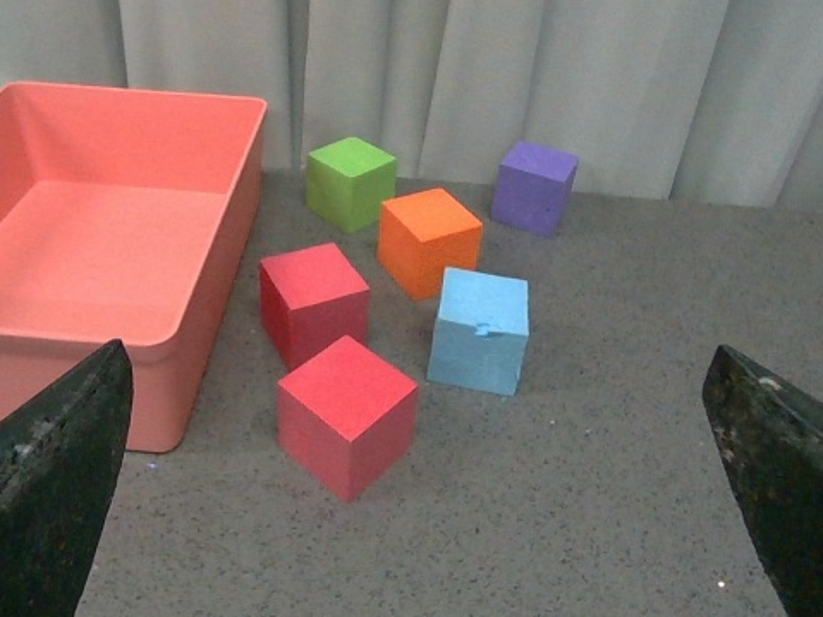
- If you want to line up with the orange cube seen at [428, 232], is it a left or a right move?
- Right
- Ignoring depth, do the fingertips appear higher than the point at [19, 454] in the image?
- Yes
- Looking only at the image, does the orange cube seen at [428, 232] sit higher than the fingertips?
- Yes
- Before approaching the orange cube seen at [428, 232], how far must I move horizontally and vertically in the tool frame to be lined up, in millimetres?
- 51 millimetres to the right, 193 millimetres down
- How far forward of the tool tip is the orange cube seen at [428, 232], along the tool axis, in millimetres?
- 385 millimetres
